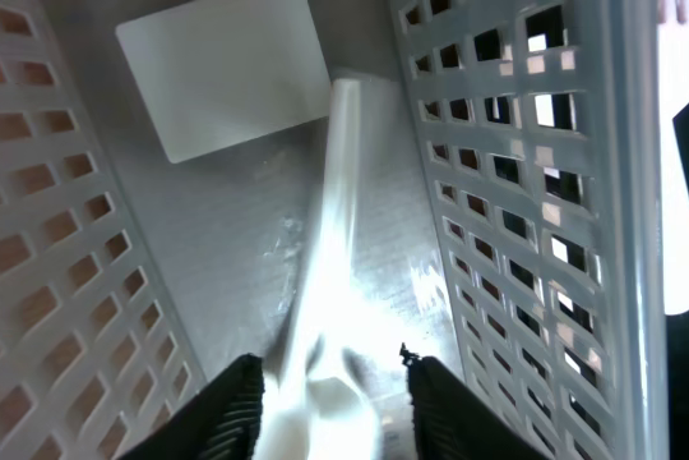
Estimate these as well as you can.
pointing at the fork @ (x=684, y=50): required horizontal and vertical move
113 mm to the right, then 66 mm up.
